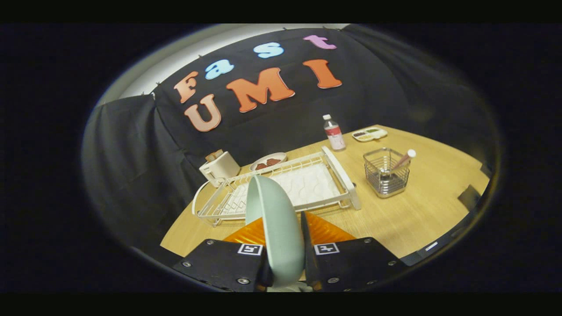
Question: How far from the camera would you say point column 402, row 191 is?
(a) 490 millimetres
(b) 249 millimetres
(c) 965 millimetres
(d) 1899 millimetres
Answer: b

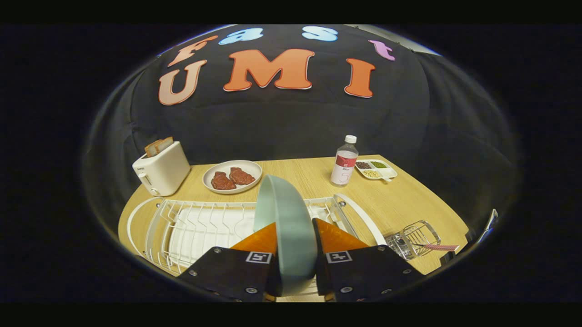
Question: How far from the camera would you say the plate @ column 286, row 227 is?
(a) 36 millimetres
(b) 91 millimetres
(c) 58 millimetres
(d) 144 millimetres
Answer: b

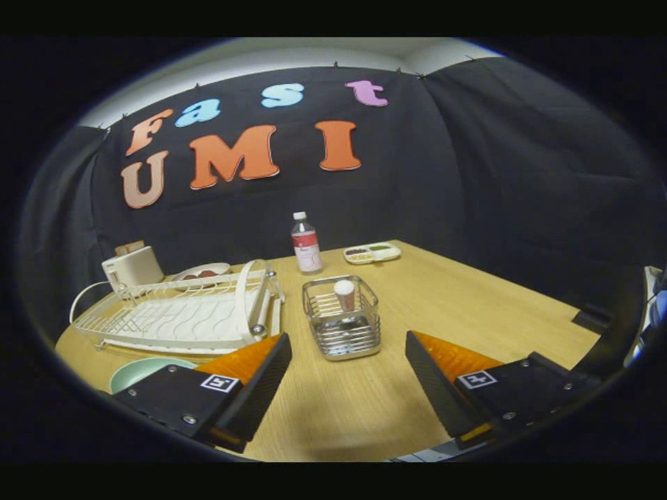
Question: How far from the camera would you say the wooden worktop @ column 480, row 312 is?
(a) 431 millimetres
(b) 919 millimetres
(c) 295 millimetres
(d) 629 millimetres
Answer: c

